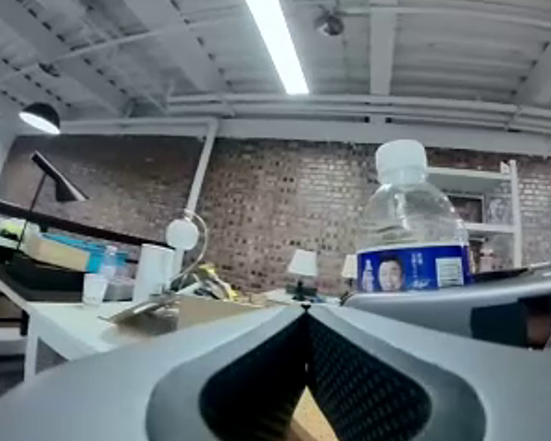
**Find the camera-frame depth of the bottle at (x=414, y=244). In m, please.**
0.130 metres or so.

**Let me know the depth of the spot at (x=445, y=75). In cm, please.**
Approximately 224.0 centimetres.

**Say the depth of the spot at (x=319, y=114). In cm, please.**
I'd say 286.7 centimetres.

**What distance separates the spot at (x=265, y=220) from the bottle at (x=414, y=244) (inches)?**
About 112.7 inches.

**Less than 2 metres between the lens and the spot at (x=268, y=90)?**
no

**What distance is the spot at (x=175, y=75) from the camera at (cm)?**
Depth: 309.0 centimetres.

